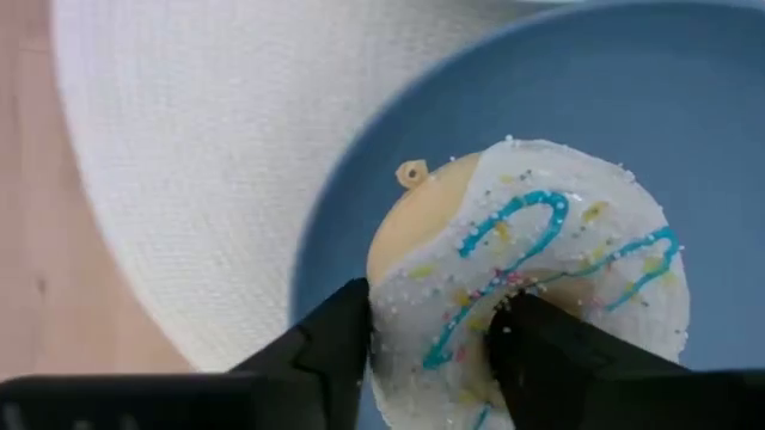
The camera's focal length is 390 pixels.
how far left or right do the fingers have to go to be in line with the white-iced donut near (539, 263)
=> Right 2.2 centimetres.
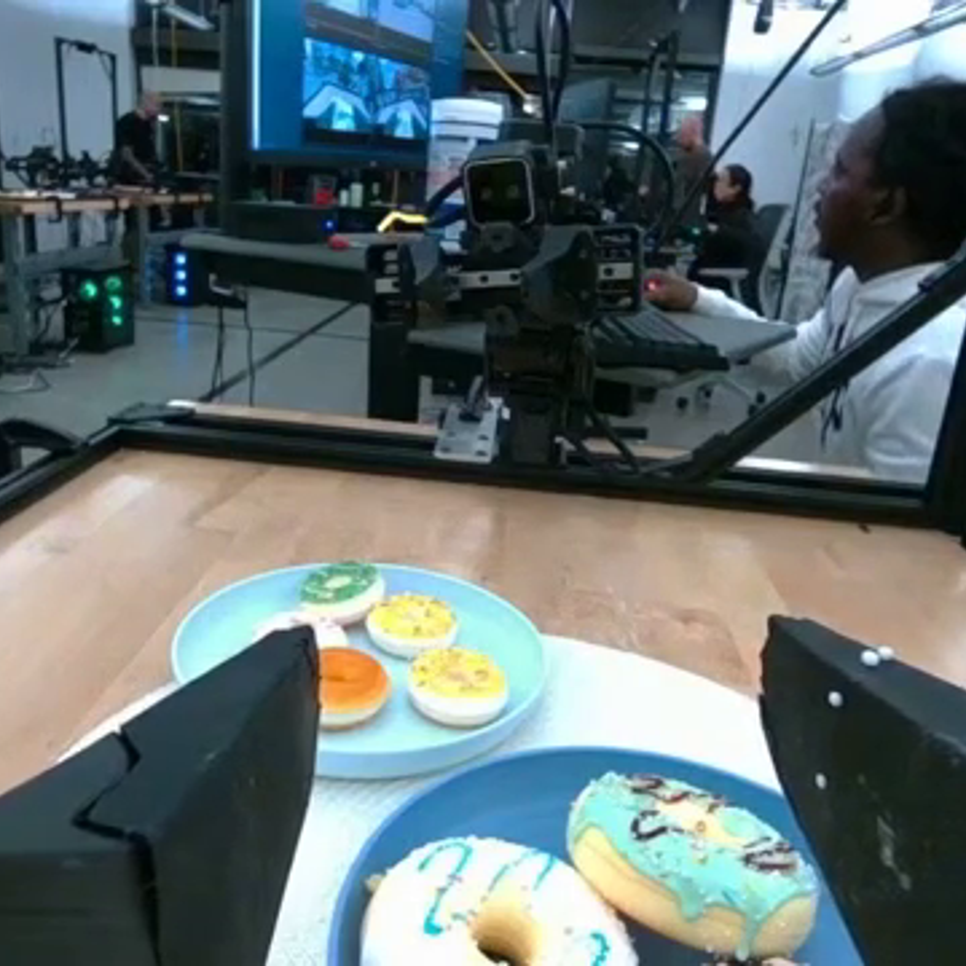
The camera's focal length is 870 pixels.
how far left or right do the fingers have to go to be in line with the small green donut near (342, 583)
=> Left 7.4 centimetres.
